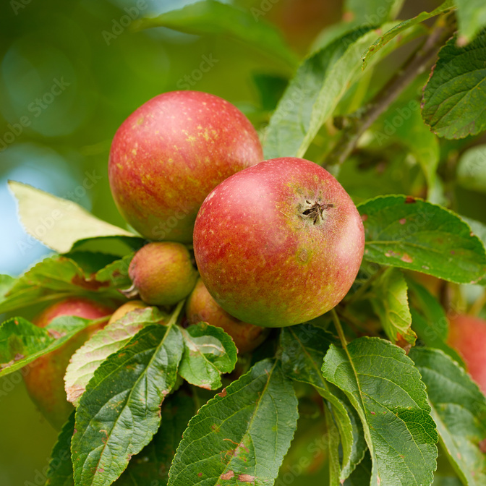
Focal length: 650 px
What's the z-distance of the ripe red apple located at x=278, y=242 from the camera? Measure in m. A rough figure will do. Tell me briefly.
Around 0.23 metres.
Determine the physical width of the ripe red apple located at x=278, y=242. Measure in m. A rough figure will do. Tell me briefly.
Roughly 0.06 metres.
need distance the green leaf located at x=30, y=288 to the ripe red apple located at x=278, y=242
Measure in m. A rough figure will do. Tell me briefly.
My estimate is 0.13 metres.
How far away from the viewer does the green leaf located at x=30, y=288 sit? Measure in m. A rough figure will do. Tell me briefly.
Depth: 0.29 metres.
